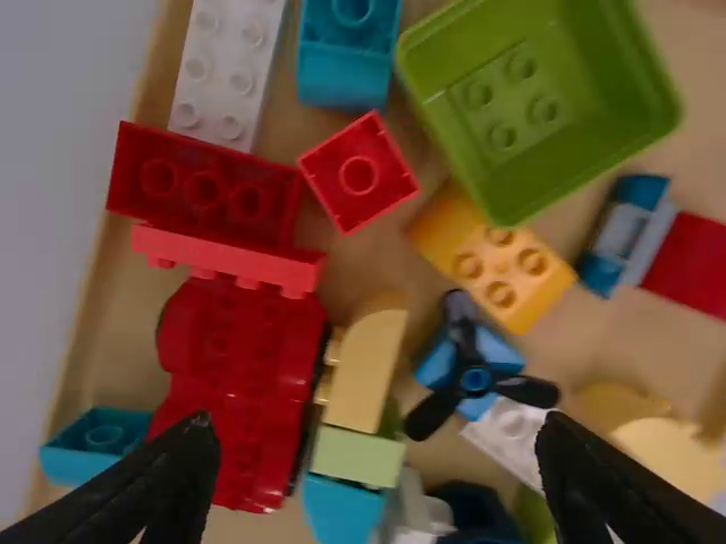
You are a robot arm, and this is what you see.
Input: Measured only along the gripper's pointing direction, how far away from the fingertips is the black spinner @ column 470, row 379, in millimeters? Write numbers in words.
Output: Sixty-five millimetres.
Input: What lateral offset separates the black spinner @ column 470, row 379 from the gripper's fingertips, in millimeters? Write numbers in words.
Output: Thirty-seven millimetres right.
